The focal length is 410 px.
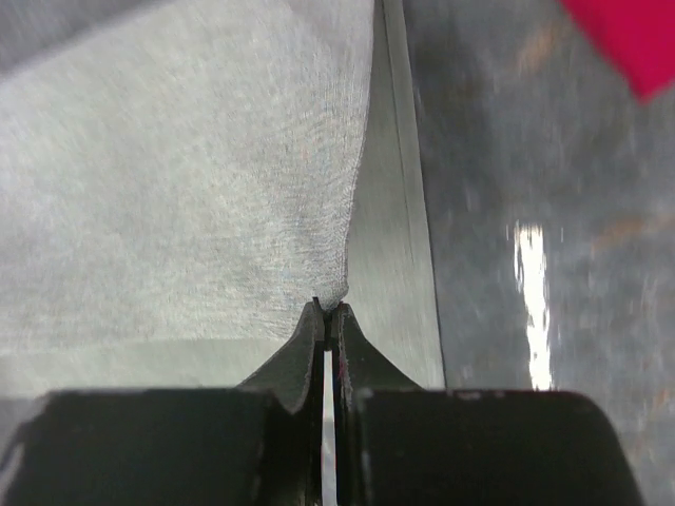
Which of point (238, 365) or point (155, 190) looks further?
point (238, 365)

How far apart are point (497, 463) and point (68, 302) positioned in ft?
1.095

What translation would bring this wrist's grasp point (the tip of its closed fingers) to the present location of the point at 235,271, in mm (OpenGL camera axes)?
(-54, 11, -83)

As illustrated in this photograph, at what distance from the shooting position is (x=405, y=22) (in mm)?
222

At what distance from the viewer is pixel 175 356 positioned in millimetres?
299

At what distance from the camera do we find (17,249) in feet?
1.019

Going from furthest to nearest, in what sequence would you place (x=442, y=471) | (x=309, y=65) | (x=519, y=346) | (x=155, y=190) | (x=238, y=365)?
(x=238, y=365) > (x=155, y=190) > (x=519, y=346) > (x=309, y=65) > (x=442, y=471)

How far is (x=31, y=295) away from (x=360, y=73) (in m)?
0.292

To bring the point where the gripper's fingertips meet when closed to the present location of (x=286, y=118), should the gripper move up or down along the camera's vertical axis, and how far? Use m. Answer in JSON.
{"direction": "up", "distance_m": 0.089}

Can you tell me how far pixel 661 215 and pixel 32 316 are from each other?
1.356ft

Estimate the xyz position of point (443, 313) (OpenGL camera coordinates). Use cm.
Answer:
(6.3, -3.5, -24.0)

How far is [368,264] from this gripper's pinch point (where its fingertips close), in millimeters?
106

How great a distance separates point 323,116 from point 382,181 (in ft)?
0.194

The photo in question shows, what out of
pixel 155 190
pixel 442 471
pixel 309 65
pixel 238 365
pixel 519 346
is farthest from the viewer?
pixel 238 365

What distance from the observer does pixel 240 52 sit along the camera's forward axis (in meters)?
0.215

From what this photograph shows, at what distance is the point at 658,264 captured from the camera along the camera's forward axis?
19.9 centimetres

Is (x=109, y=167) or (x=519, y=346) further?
(x=109, y=167)

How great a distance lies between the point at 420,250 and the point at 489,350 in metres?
0.069

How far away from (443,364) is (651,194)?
0.451 feet

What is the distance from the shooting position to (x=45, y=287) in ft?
0.980

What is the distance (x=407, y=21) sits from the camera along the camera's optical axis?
221mm

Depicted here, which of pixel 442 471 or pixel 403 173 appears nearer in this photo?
pixel 442 471

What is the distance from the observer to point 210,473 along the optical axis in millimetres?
30

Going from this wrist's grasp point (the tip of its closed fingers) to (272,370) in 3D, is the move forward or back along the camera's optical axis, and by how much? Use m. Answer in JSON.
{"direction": "back", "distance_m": 0.062}

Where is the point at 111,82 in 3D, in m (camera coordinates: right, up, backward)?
(-0.141, 0.108, -0.257)

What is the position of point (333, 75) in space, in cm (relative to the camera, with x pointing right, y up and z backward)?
(-0.1, 8.4, -19.3)

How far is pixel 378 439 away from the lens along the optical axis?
1.34 inches
